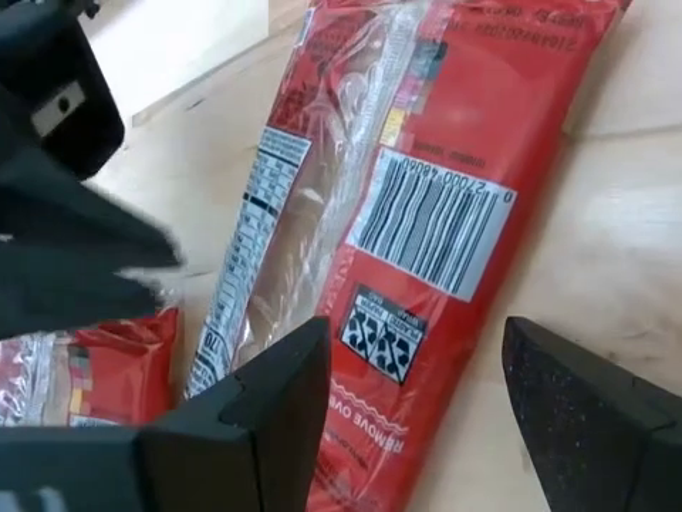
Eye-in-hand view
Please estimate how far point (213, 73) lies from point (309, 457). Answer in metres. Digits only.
0.172
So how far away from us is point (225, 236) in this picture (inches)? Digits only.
7.5
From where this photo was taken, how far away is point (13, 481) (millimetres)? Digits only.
36
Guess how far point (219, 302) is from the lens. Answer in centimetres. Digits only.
16.9
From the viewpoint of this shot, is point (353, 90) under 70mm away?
No
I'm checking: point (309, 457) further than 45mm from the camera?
Yes
